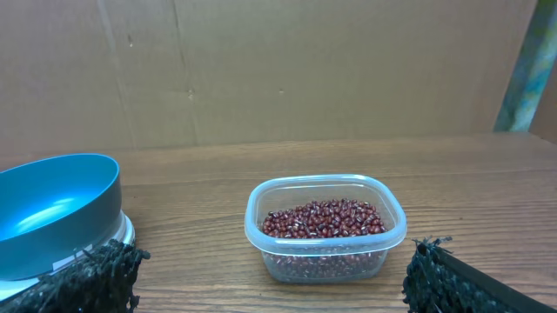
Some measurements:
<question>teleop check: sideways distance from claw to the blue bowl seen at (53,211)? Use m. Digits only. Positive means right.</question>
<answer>-0.286</answer>
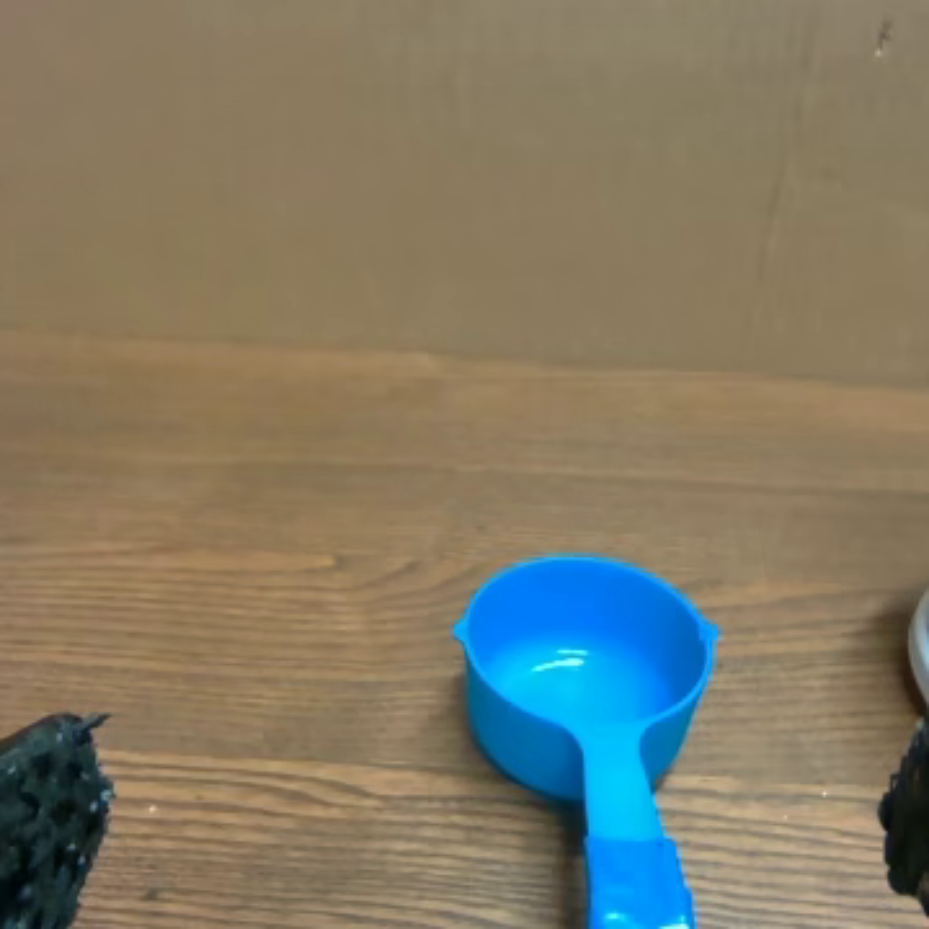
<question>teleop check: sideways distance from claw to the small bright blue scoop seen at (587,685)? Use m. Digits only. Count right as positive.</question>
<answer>+0.029</answer>
